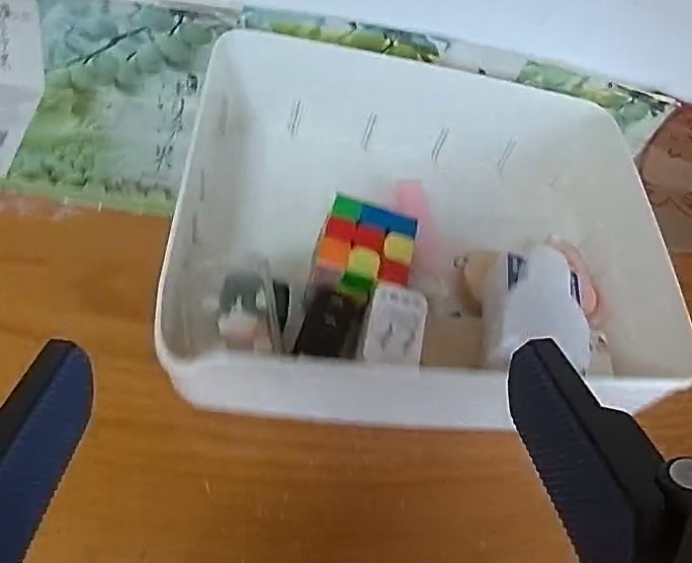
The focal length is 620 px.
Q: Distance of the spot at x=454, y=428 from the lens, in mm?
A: 375 mm.
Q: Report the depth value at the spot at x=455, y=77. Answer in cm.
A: About 43.3 cm from the camera.
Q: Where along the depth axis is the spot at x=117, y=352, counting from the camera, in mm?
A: Estimated at 348 mm.
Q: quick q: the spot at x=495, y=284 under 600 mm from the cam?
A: Yes
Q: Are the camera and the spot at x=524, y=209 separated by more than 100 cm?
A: No
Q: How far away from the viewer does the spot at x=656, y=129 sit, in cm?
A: Maybe 49.6 cm.
